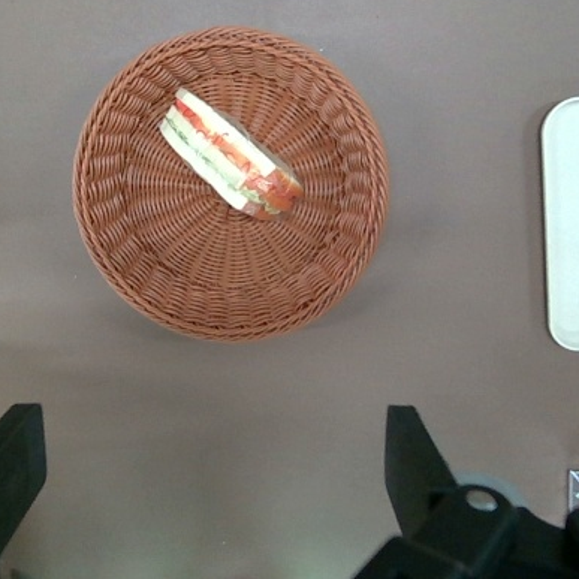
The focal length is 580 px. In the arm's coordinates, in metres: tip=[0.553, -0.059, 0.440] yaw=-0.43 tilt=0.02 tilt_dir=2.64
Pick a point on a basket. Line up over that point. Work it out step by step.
Basket: at (217, 273)
Where the gripper would land: (257, 212)
Error right in the picture ≈ -0.042 m
Error up in the picture ≈ -0.065 m
Picture right, in the arm's axes = (cos(yaw), sin(yaw)) = (cos(-0.43), sin(-0.43)) = (0.909, -0.417)
Picture up, in the arm's axes = (-sin(yaw), cos(yaw)) = (0.417, 0.909)
Move = error right * picture right + error up * picture up = -0.042 * (0.909, -0.417) + (-0.065) * (0.417, 0.909) = (-0.065, -0.042) m
New position = tip + move = (0.553, -0.059) + (-0.065, -0.042) = (0.488, -0.101) m
Length of the move = sqrt((-0.065)^2 + (-0.042)^2) = 0.077 m
Already lined up (within 0.02 m)? 0.077 >= 0.02, so no
